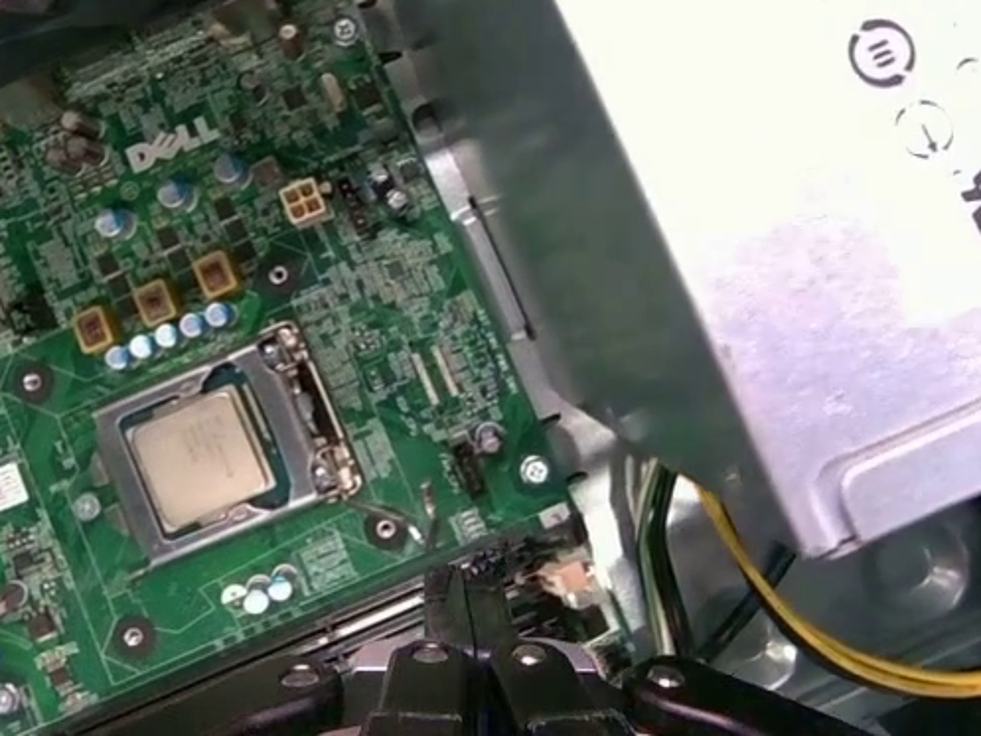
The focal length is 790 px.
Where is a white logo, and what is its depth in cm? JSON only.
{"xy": [182, 141], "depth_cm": 22.0}
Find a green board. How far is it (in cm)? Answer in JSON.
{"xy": [374, 283], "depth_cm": 21.6}
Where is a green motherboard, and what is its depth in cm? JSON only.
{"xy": [208, 377], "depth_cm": 21.1}
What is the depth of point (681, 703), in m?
0.100
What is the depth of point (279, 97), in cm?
22.0
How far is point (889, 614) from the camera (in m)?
0.218
